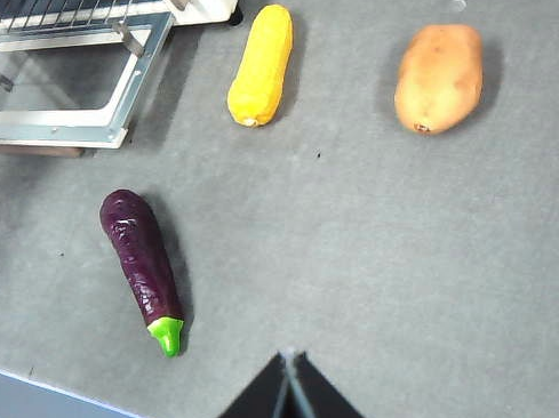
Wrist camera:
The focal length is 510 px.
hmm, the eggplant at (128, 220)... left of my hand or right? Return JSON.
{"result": "left"}
